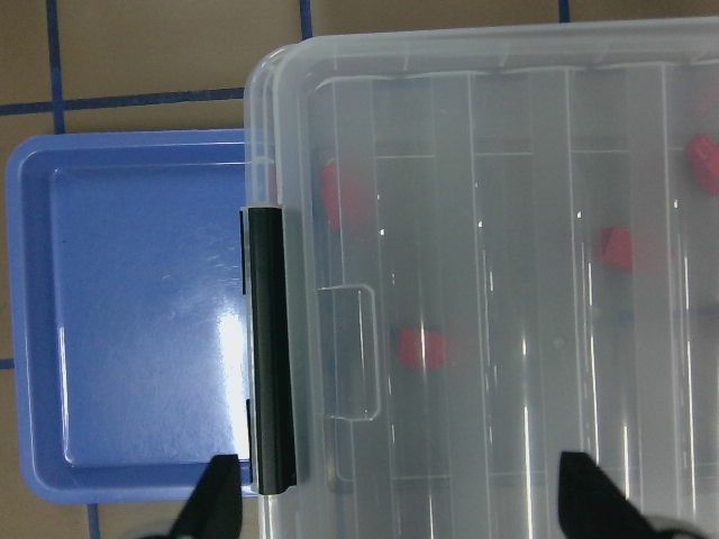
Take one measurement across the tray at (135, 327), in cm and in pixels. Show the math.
Physical span ≈ 33.2 cm
Opposite edges: (123, 132), (132, 500)
Apparent span = sqrt((132 - 123)^2 + (500 - 132)^2) = 368 px
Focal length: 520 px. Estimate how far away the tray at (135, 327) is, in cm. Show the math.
Depth = focal length * physical span / apparent span = 520 * 33.2 / 368 = 46.9 cm
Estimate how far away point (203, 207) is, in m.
0.49
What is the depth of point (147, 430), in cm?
48.8
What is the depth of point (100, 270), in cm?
48.5
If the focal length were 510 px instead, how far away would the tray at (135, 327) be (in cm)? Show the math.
Depth = focal length * physical span / apparent span = 510 * 33.2 / 368 = 46.0 cm
